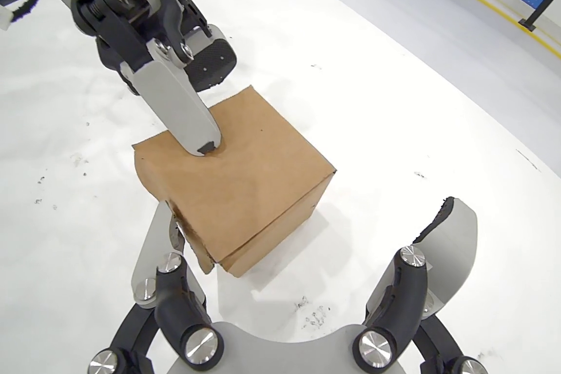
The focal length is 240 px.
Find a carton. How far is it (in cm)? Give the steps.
Pixel: (233, 181)
Opposite edges: (178, 217), (298, 132)
Size in pixels = √((298 - 178)² + (217 - 132)²) = 147 px
Actual size ≈ 7.9 cm
Depth = focal length × actual size / size in pixels = 240 × 7.9 / 147 = 12.9 cm
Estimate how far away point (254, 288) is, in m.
0.18
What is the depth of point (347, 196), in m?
0.22
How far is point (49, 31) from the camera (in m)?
0.27
